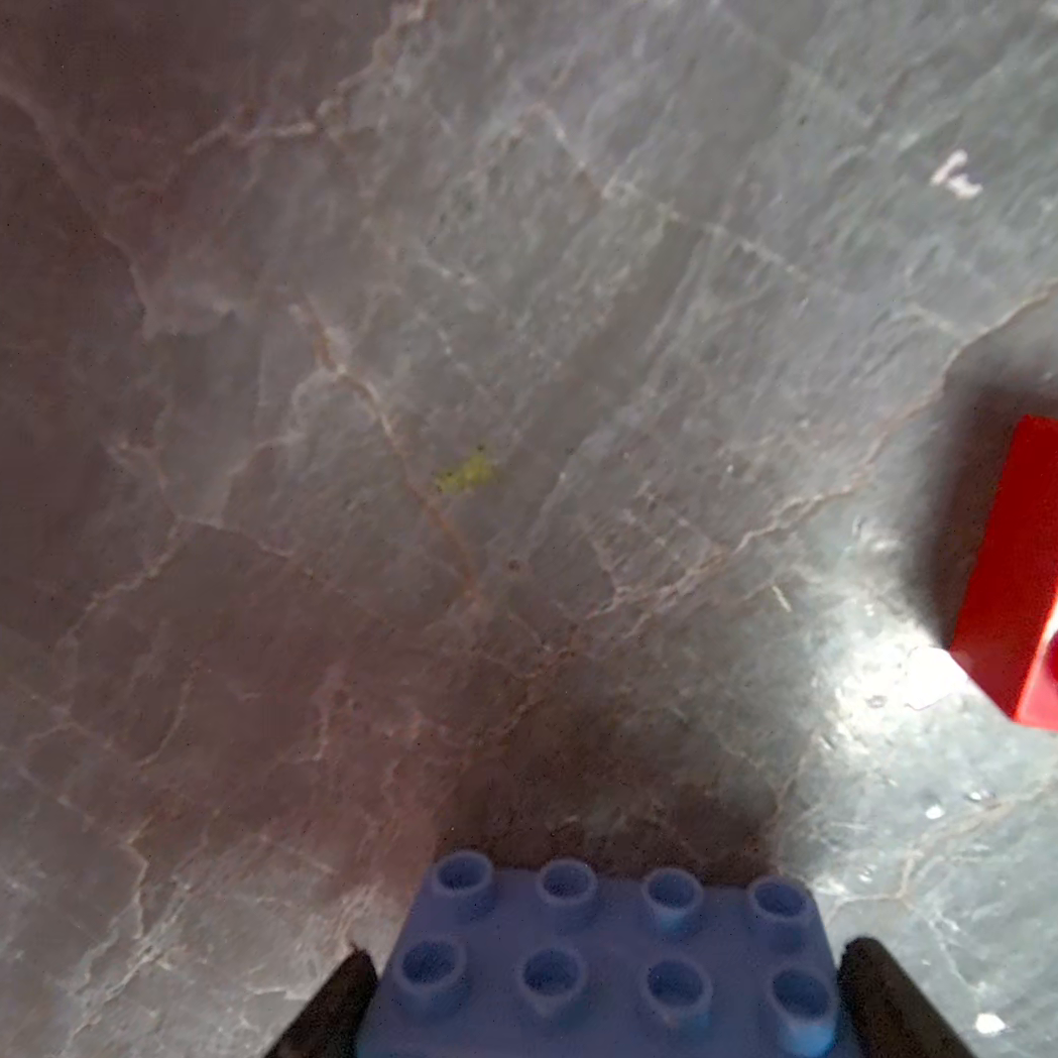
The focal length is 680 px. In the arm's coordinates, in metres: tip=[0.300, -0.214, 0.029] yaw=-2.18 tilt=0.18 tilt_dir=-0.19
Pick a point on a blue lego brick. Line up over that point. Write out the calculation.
Blue lego brick: pixel (605, 1026)
Spot straight below the gripper: (608, 979)
Offset right in the image ≈ 0.000 m
Offset up in the image ≈ 0.003 m
Image right, in the arm's axes = (cos(yaw), sin(yaw)) = (cos(-2.18), sin(-2.18)) = (-0.572, -0.820)
Image up, in the arm's axes = (-sin(yaw), cos(yaw)) = (0.820, -0.572)
Move = offset right × image right + offset up × image up = 0.000 × (-0.572, -0.820) + 0.003 × (0.820, -0.572) = (0.002, -0.002) m
New position = tip + move = (0.300, -0.214) + (0.002, -0.002) = (0.302, -0.216) m
Length of the move = √(0.002² + (-0.002)²) = 0.003 m
Lined up before the move (within 0.02 m)? 0.003 < 0.02, so yes
